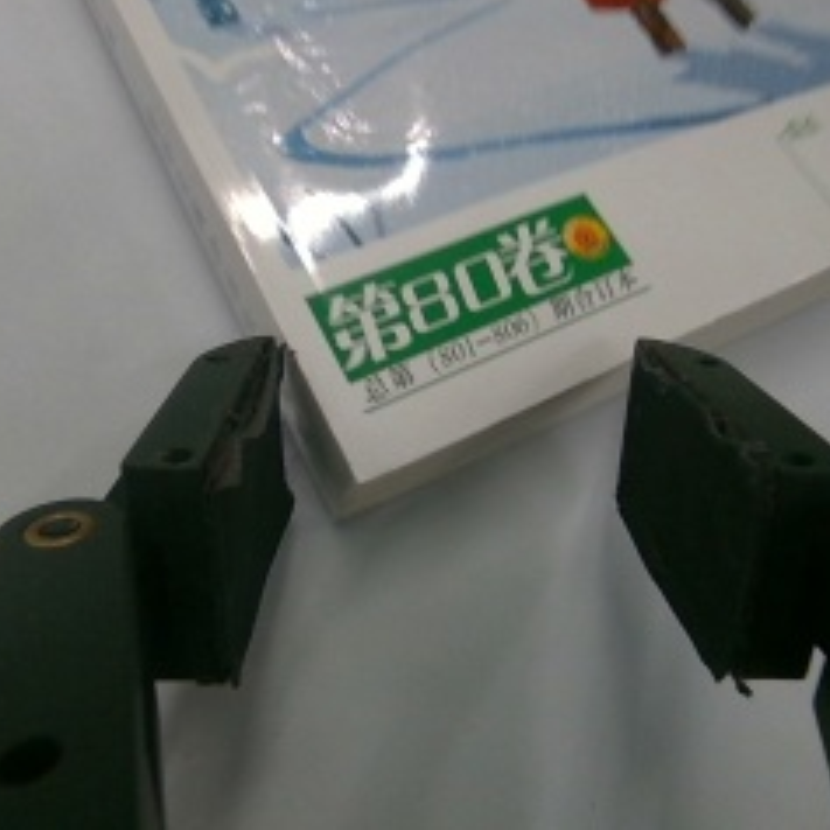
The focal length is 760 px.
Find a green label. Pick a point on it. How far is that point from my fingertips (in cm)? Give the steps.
Where the fingertips would meet: pixel (469, 458), depth ≈ 11.4 cm
Green label: pixel (407, 309), depth ≈ 10.1 cm
Ahead = object depth - fingertip depth = 10.1 - 11.4 = -1.3 cm
Right of the fingertips ≈ -0.9 cm
Down from the fingertips ≈ -2.1 cm
Straight-line distance = √(ahead² + right² + down²) = √((-1.3)² + (-0.9)² + (-2.1)²) = 2.6 cm
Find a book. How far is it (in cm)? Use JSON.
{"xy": [513, 176], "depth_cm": 11.4}
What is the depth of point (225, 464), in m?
0.074
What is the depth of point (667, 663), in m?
0.115
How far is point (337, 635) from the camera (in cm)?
10.7
